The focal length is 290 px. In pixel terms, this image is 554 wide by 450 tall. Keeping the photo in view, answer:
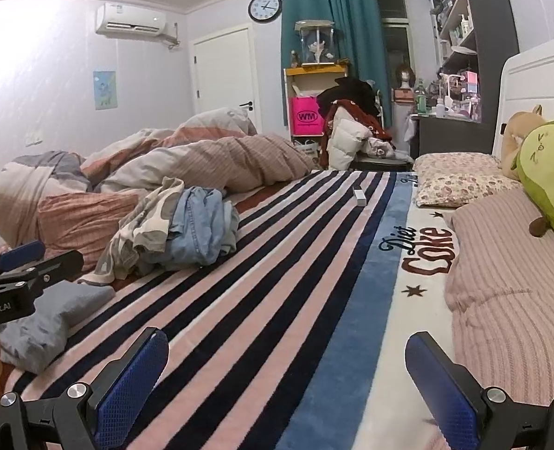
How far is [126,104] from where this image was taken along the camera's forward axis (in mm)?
2539

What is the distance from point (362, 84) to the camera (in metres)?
1.93

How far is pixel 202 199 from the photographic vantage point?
2.022 ft

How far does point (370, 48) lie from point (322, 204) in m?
2.40

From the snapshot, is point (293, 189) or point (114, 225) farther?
point (293, 189)

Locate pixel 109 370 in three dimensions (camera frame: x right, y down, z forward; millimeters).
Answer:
(-58, 48, 75)

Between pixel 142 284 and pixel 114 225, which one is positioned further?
pixel 114 225

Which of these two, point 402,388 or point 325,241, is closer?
point 402,388

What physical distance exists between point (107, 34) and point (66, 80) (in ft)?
2.24

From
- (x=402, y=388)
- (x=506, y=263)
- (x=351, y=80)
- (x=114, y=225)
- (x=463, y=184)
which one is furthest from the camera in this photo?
(x=351, y=80)

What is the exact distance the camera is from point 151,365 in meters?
0.09

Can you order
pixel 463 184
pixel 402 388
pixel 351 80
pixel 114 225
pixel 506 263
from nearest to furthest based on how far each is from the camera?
pixel 402 388 → pixel 506 263 → pixel 114 225 → pixel 463 184 → pixel 351 80

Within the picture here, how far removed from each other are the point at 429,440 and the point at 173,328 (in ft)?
1.19

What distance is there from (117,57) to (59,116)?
0.93 metres

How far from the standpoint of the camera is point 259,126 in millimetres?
3288

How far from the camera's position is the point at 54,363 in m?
0.29

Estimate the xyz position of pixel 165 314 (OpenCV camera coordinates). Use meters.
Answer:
(-0.178, 0.139, 0.413)

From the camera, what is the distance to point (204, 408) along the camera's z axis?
9.82 inches

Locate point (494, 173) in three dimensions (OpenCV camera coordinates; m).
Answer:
(0.714, -0.188, 0.731)

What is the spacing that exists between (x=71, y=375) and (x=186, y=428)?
0.20 metres

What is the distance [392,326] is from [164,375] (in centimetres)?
30.5

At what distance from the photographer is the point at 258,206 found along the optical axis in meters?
0.93

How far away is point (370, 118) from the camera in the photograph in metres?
1.93
